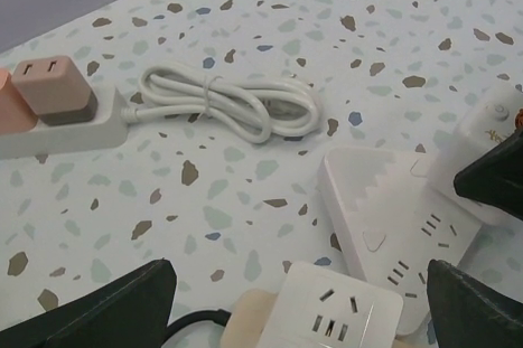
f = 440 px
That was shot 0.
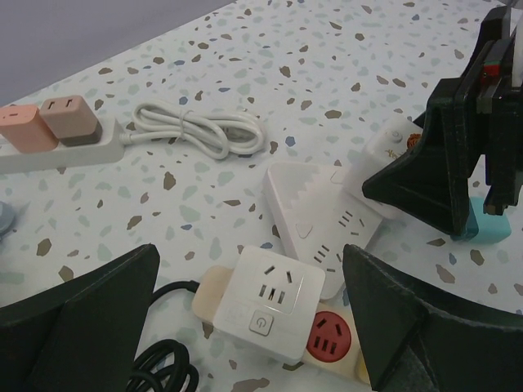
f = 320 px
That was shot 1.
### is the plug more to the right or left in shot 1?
Left

